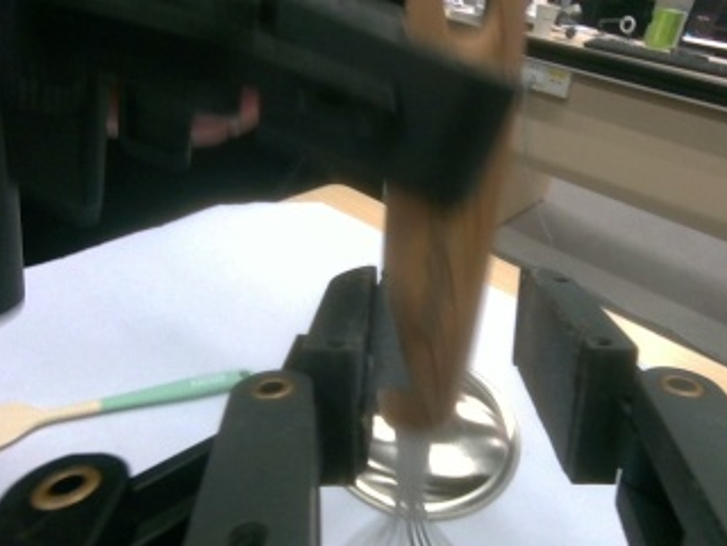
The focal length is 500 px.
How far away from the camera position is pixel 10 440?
330 mm

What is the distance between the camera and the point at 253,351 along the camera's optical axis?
0.415m

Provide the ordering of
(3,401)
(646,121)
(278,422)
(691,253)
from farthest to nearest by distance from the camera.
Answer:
(691,253) > (646,121) > (3,401) > (278,422)

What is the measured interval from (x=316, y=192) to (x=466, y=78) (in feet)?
2.083

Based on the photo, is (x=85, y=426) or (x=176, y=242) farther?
(x=176, y=242)

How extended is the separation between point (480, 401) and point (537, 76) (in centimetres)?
155.5

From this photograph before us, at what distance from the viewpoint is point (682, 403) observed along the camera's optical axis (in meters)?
0.058

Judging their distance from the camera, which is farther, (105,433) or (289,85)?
(105,433)

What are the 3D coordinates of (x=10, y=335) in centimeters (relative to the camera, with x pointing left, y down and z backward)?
(27.4, 4.9, -40.5)

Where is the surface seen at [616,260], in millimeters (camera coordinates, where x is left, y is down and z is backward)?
(-1051, -52, -1964)

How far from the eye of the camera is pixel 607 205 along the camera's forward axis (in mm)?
2377

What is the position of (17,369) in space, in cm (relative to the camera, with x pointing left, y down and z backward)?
(25.1, 7.0, -37.8)

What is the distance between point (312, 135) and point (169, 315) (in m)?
0.401

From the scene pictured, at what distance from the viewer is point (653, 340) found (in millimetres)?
495

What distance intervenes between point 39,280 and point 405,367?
1.559 ft

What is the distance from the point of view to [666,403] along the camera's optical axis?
0.058 metres

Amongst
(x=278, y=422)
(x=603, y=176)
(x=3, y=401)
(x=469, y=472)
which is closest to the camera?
(x=278, y=422)

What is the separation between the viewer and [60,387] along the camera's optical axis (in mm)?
368

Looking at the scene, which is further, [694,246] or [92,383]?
[694,246]

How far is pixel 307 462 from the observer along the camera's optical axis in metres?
0.053

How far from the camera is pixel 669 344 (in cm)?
49.4

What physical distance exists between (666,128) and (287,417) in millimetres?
1721

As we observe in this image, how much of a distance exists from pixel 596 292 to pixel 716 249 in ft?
2.766
